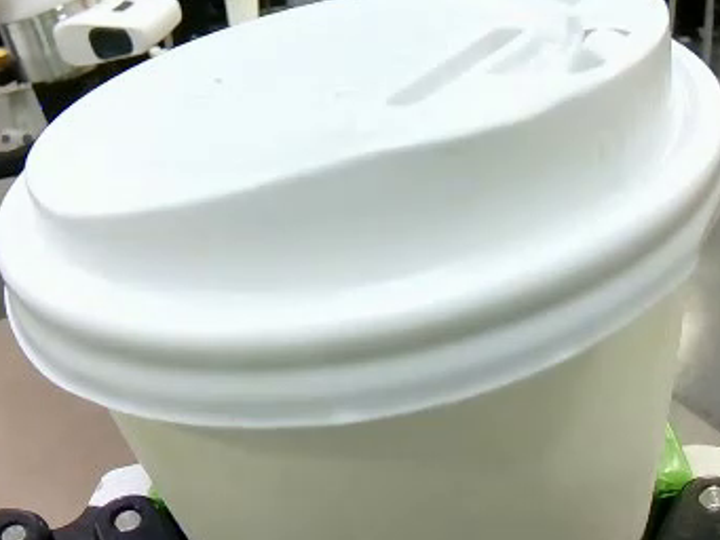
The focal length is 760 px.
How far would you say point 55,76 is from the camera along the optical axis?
20.01 inches

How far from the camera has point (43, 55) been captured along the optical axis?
1.635ft

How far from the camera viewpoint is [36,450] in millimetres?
714

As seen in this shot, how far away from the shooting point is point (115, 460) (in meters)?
0.703

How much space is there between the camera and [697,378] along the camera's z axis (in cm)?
208.7

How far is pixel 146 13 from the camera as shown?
500 mm

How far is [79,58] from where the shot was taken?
1.633 feet

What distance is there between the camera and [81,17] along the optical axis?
49.0 cm

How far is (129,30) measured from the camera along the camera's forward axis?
486 mm
